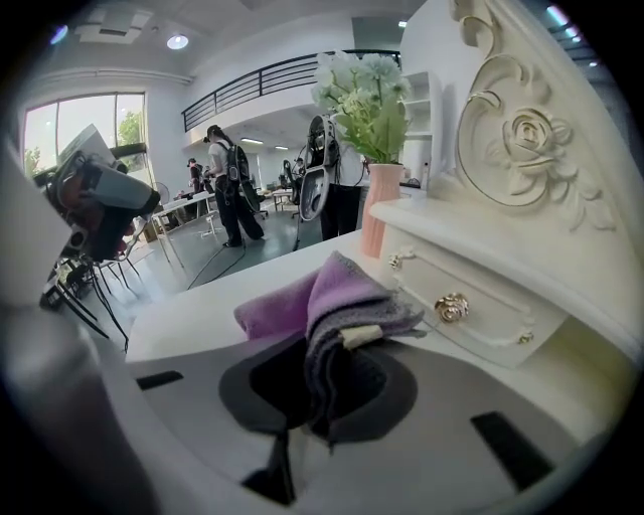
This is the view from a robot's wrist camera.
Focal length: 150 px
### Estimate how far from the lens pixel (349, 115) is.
That's 13.4 centimeters.

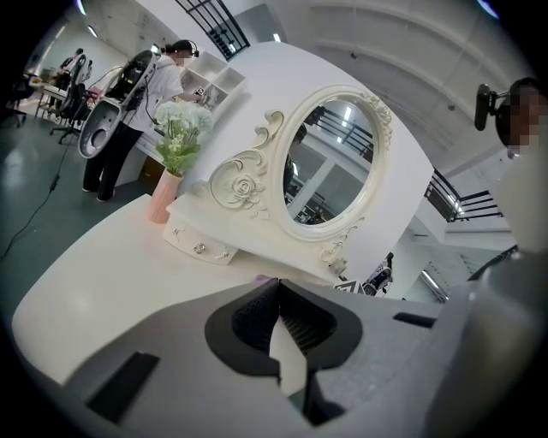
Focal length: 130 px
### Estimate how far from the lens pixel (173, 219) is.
That's 22.5 centimeters.

